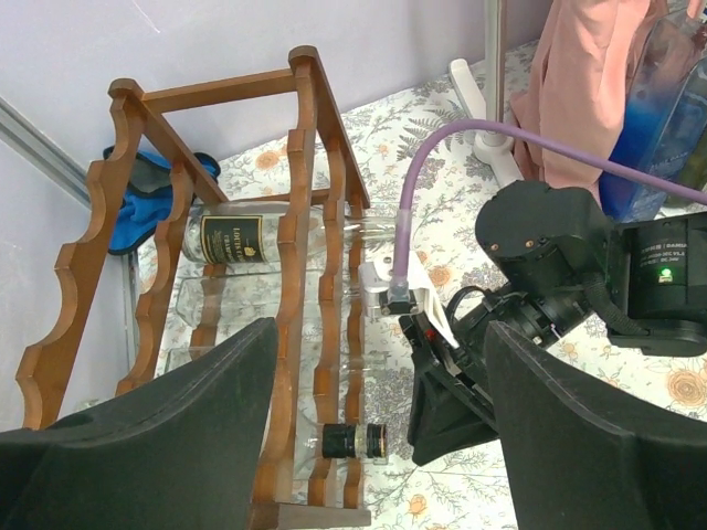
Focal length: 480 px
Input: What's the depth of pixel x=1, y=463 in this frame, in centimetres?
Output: 4.8
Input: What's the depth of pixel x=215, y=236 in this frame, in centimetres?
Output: 63.2
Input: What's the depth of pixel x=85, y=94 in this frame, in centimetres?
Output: 66.8
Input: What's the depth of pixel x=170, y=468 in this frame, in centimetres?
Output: 7.9
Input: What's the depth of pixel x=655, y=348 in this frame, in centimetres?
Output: 28.7
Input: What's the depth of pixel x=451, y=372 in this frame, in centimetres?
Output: 32.7
